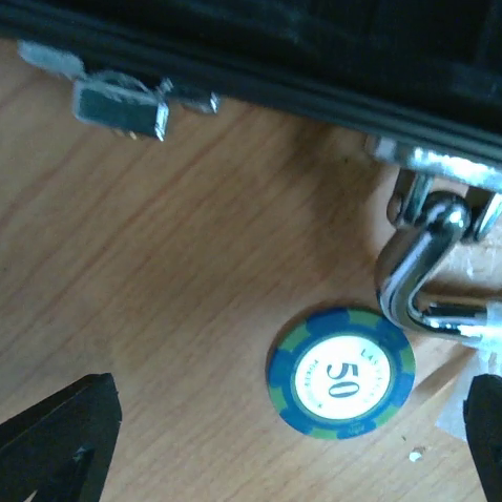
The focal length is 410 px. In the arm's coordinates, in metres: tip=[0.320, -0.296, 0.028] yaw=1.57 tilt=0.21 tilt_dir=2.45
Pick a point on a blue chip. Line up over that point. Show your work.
Blue chip: at (342, 381)
Going straight down, the gripper lands at: (287, 371)
Error right in the picture ≈ 0.015 m
Error up in the picture ≈ -0.005 m
Picture right, in the arm's axes = (cos(yaw), sin(yaw)) = (cos(1.57), sin(1.57)) = (0.001, 1.000)
Picture up, in the arm's axes = (-sin(yaw), cos(yaw)) = (-1.000, 0.001)
Move = error right × picture right + error up × picture up = 0.015 × (0.001, 1.000) + (-0.005) × (-1.000, 0.001) = (0.005, 0.015) m
Target = tip + move = (0.320, -0.296) + (0.005, 0.015) = (0.325, -0.281) m
Distance to move = √(0.005² + 0.015²) = 0.016 m
Lined up already (within 0.02 m)? 0.016 < 0.02, so yes
